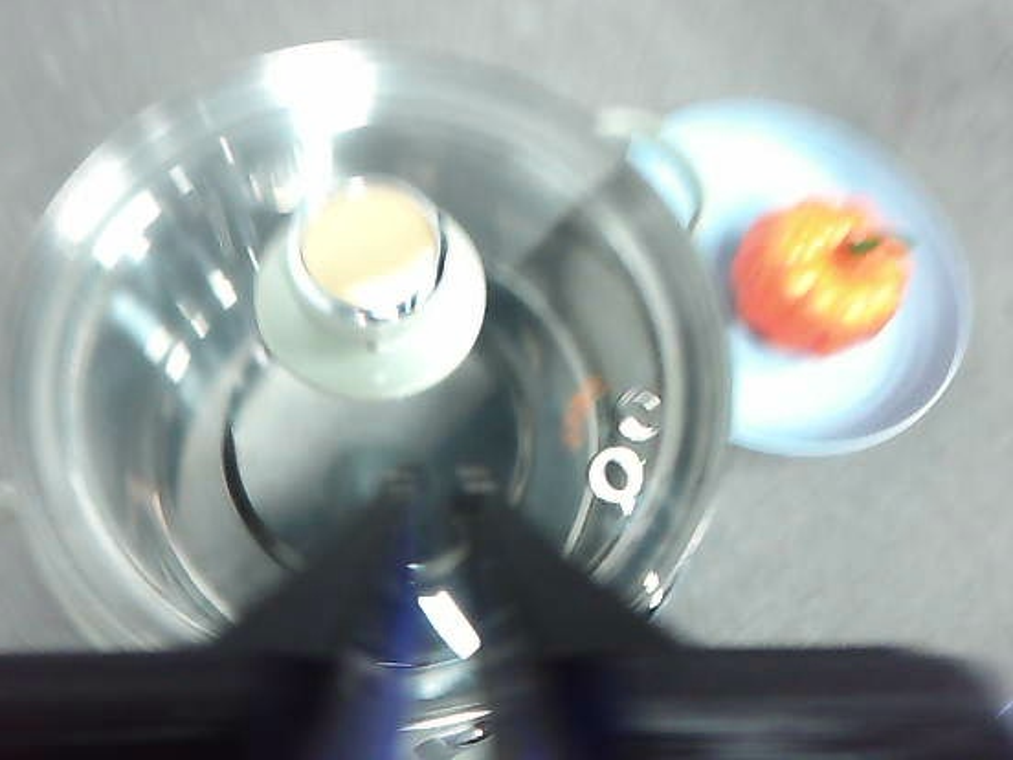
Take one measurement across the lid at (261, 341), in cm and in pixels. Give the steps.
Physical span ≈ 23.7 cm
Edges: (11, 361), (716, 307)
Apparent span = √((716 − 11)² + (361 − 307)²) = 707 px
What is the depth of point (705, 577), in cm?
38.6
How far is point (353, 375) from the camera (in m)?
0.24
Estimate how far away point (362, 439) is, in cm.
39.4
